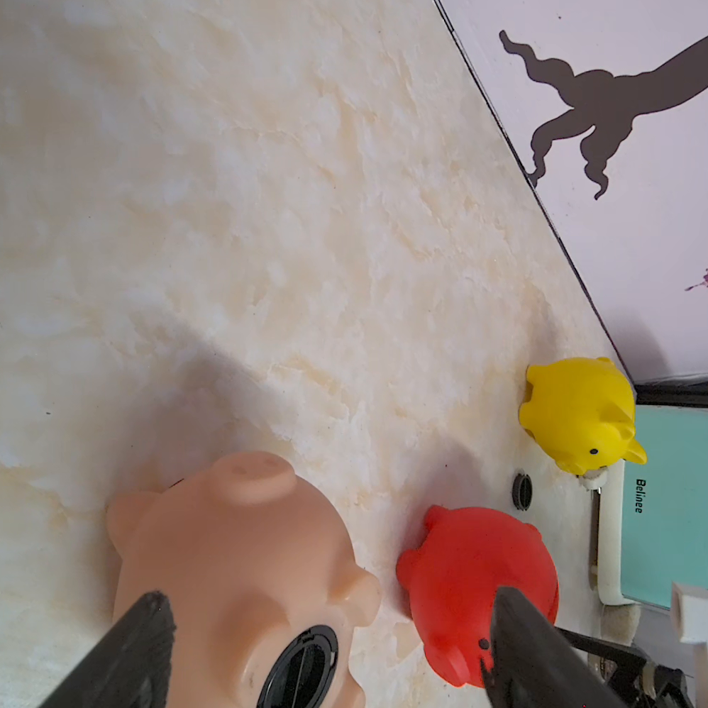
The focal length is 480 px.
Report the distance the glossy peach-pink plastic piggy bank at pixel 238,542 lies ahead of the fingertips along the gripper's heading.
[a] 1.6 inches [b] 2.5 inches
[b]
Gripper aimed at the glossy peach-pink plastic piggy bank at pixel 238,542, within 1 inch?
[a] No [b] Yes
[a]
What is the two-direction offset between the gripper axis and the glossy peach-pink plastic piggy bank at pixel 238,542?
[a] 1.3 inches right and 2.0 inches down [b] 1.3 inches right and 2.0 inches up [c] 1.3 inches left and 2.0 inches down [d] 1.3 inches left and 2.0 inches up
[c]
